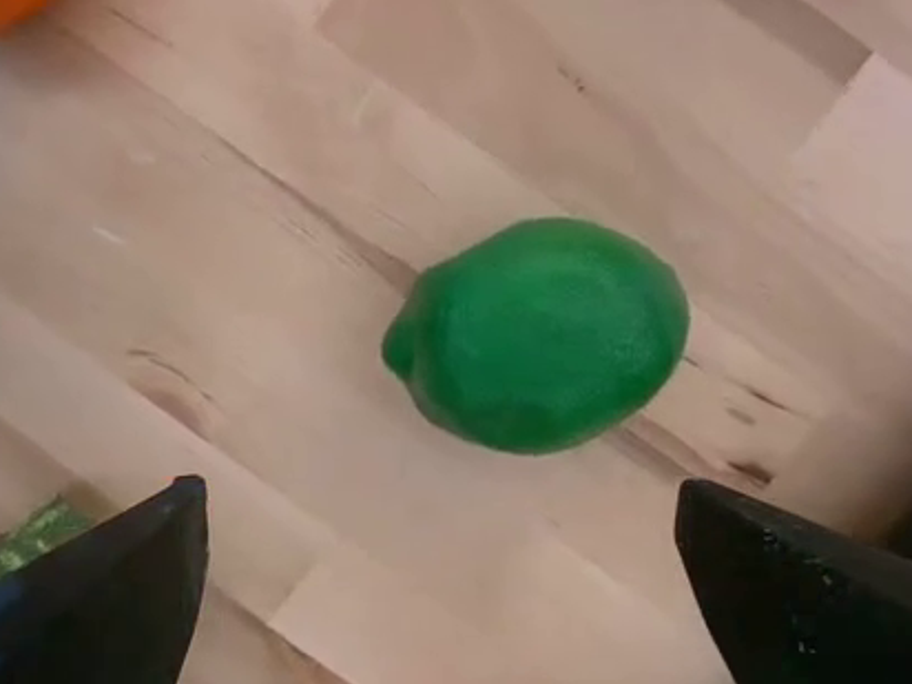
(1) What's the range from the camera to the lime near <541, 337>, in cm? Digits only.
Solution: 19
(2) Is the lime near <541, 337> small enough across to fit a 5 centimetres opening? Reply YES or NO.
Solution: NO
